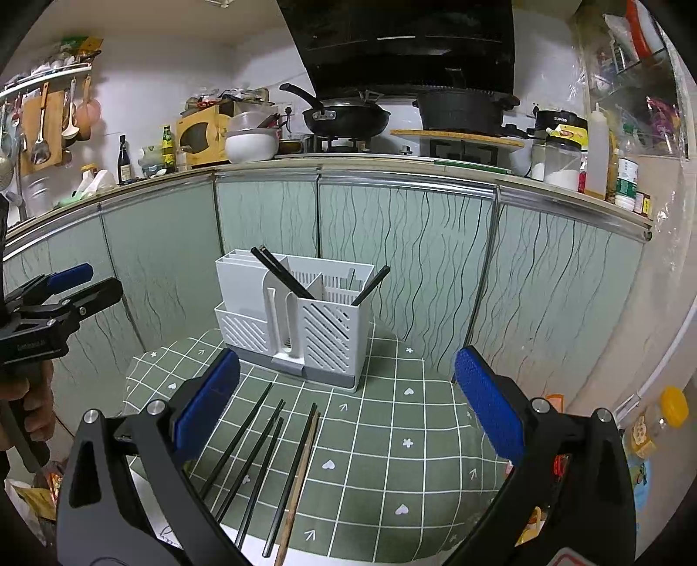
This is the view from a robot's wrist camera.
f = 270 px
**Question:** Which of these two is further from the camera: the spot at pixel [261, 177], the spot at pixel [260, 462]? Return JSON.
**Answer:** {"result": "spot at pixel [261, 177]"}

**Question:** Which of these two is further from the camera: the spot at pixel [415, 87], the spot at pixel [262, 69]? Return JSON.
**Answer:** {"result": "spot at pixel [262, 69]"}

**Question:** In this picture, how far from the camera is the spot at pixel [471, 83] in cm? Return JSON.
**Answer:** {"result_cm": 74.4}

